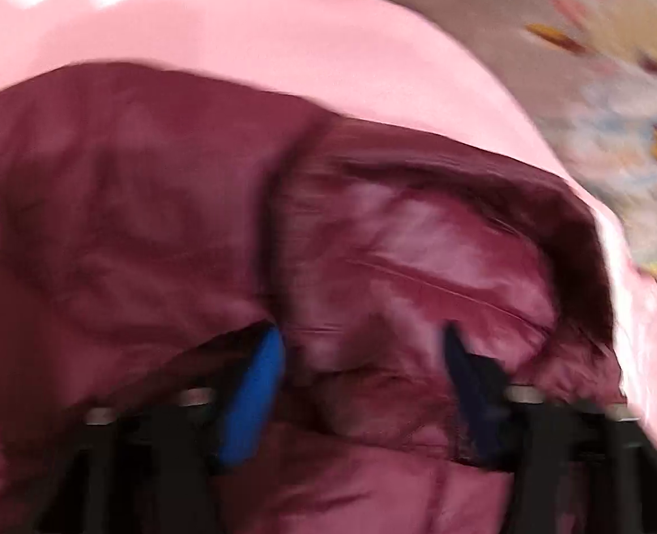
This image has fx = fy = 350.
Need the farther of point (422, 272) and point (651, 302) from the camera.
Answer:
point (651, 302)
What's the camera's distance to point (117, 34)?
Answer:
approximately 115 millimeters
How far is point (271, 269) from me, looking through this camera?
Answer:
approximately 123 millimeters
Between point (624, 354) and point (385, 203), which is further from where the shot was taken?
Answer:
point (624, 354)
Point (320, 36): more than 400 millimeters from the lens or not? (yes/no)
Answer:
no
